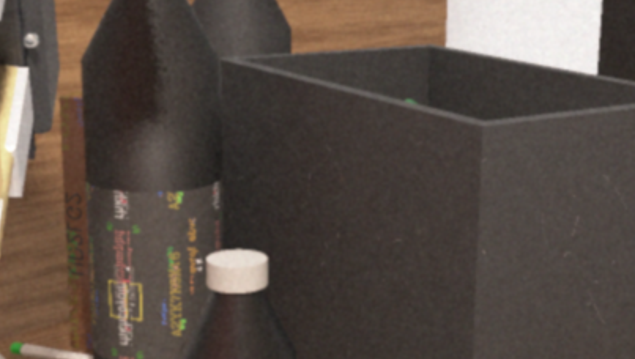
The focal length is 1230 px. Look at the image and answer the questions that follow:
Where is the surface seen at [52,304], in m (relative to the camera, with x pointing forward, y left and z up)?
(1.325, 0.279, -0.133)

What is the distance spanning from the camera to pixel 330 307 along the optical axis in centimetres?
81.6

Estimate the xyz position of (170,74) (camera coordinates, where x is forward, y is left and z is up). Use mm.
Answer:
(764, 89, 64)

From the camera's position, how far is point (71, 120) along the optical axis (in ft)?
2.96

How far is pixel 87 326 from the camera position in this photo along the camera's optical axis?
0.94 meters

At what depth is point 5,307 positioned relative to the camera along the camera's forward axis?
1.28 metres

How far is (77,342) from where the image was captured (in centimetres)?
94.1

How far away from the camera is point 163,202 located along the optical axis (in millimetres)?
781

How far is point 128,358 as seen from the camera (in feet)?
2.64

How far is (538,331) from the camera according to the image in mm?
719

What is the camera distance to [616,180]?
0.73 metres
